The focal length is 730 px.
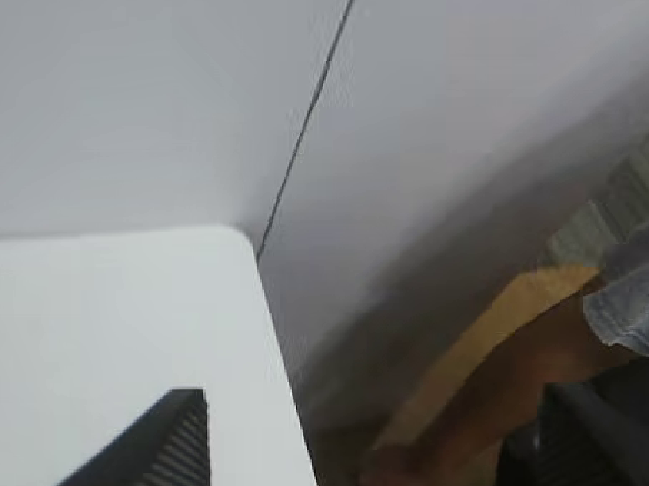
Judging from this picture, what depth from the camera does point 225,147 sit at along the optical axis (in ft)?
2.099

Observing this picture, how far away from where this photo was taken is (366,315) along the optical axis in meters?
1.031

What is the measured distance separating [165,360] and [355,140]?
0.868ft

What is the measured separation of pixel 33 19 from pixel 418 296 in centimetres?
68.2

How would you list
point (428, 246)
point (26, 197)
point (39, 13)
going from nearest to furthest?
point (39, 13) < point (26, 197) < point (428, 246)

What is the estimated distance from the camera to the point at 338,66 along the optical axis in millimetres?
600

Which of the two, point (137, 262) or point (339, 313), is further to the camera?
point (339, 313)

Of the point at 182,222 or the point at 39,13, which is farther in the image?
the point at 182,222

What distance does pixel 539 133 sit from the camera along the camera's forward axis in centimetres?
79.4

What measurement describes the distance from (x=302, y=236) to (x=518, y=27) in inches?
12.27

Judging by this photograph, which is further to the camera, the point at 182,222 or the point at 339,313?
the point at 339,313

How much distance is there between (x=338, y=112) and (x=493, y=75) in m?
0.155

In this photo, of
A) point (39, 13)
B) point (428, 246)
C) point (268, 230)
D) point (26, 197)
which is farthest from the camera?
point (428, 246)

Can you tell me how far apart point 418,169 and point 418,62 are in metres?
0.162

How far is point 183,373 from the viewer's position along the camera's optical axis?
61.8 cm

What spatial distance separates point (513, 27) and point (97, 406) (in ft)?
1.530

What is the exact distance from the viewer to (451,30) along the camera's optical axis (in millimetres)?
610

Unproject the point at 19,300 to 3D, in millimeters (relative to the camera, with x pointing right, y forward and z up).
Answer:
(-251, 622, -48)

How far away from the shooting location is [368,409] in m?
1.382

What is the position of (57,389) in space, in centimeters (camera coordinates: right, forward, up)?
(-20.6, 58.2, -11.4)

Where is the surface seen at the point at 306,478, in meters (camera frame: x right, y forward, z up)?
(-0.014, 0.588, -0.189)

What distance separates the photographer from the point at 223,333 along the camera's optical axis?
25.83 inches

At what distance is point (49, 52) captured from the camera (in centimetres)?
50.0
